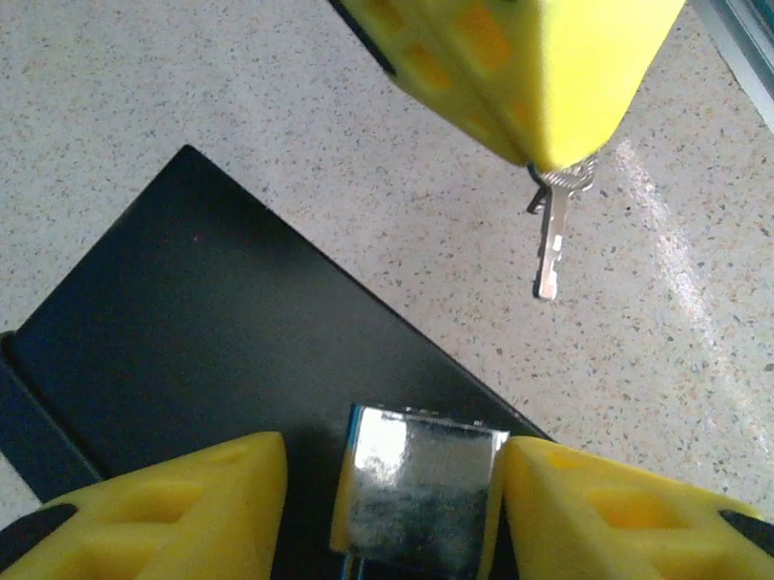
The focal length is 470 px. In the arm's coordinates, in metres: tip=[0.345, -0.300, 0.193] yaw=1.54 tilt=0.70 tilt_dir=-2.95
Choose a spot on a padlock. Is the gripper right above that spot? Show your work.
Padlock: pixel (417, 496)
Going straight down, the gripper lands at: (393, 462)
Gap right in the picture ≈ 0.006 m
Gap up in the picture ≈ -0.004 m
Picture right, in the arm's axes = (cos(yaw), sin(yaw)) = (cos(1.54), sin(1.54)) = (0.031, 1.000)
Picture up, in the arm's axes = (-sin(yaw), cos(yaw)) = (-1.000, 0.031)
Move = gap right × picture right + gap up × picture up = 0.006 × (0.031, 1.000) + (-0.004) × (-1.000, 0.031) = (0.004, 0.006) m
Goal = tip + move = (0.345, -0.300) + (0.004, 0.006) = (0.349, -0.294) m
Distance to move = √(0.004² + 0.006²) = 0.007 m
Lined up (within 0.02 m)? 0.007 < 0.02, so yes
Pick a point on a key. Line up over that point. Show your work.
Key: pixel (550, 248)
Going straight down, the gripper lands at: (393, 462)
Gap right in the picture ≈ 0.031 m
Gap up in the picture ≈ 0.040 m
Picture right, in the arm's axes = (cos(yaw), sin(yaw)) = (cos(1.54), sin(1.54)) = (0.031, 1.000)
Picture up, in the arm's axes = (-sin(yaw), cos(yaw)) = (-1.000, 0.031)
Move = gap right × picture right + gap up × picture up = 0.031 × (0.031, 1.000) + 0.040 × (-1.000, 0.031) = (-0.039, 0.032) m
Goal = tip + move = (0.345, -0.300) + (-0.039, 0.032) = (0.306, -0.268) m
Distance to move = √((-0.039)² + 0.032²) = 0.050 m
Lined up before the move (within 0.02 m)? 0.050 ≥ 0.02, so no
